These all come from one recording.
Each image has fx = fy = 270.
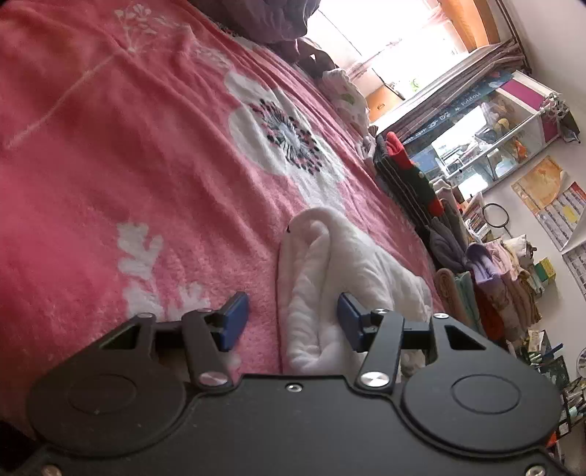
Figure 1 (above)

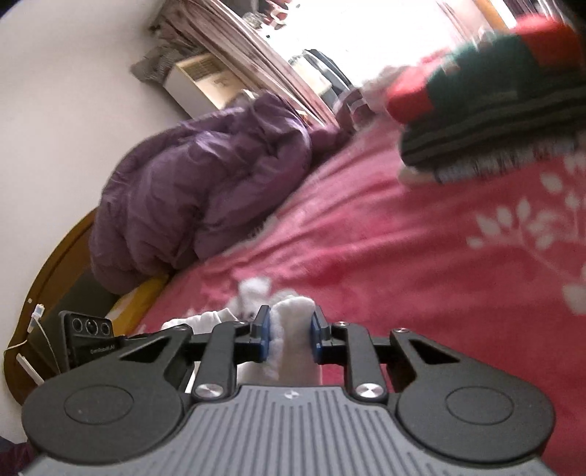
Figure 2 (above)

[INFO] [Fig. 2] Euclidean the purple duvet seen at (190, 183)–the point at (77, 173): 132.9 centimetres
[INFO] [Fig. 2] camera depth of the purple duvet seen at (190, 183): 69.3 centimetres
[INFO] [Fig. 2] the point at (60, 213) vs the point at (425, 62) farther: the point at (60, 213)
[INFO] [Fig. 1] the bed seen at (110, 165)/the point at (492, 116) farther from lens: the point at (492, 116)
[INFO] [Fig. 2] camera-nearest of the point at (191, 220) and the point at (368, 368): the point at (368, 368)
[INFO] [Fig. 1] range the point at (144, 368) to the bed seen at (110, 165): 11.9 centimetres
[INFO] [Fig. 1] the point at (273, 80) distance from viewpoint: 39.8 centimetres
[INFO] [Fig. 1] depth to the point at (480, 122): 180.9 centimetres
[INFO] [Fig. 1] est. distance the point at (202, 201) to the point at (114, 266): 7.9 centimetres
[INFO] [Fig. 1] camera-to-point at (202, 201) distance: 17.1 centimetres
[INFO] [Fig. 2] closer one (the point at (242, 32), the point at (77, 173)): the point at (77, 173)
